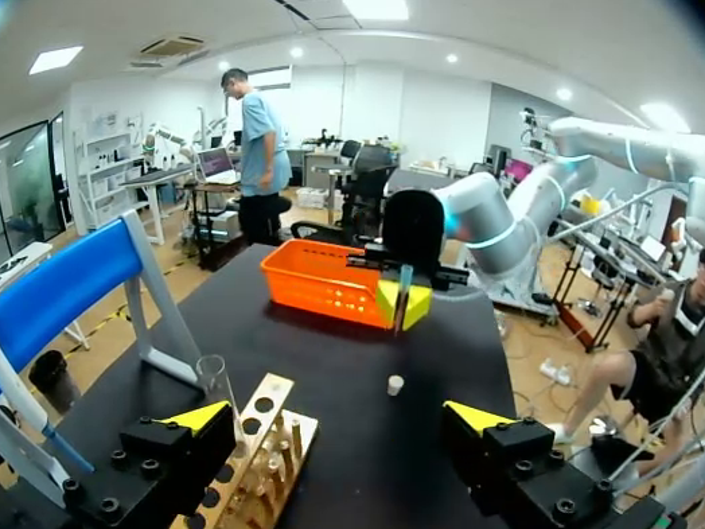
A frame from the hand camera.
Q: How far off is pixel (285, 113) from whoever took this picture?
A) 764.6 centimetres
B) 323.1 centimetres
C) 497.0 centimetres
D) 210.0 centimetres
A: C)
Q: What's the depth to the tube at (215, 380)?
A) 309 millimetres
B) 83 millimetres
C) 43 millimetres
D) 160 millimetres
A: D)
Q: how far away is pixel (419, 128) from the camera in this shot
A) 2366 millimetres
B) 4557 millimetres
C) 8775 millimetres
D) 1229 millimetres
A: B)
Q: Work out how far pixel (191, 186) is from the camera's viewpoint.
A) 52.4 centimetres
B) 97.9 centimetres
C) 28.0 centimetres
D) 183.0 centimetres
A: D)
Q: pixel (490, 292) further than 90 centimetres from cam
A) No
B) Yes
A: B)
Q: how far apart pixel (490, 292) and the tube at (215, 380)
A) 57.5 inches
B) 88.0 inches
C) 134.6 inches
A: B)
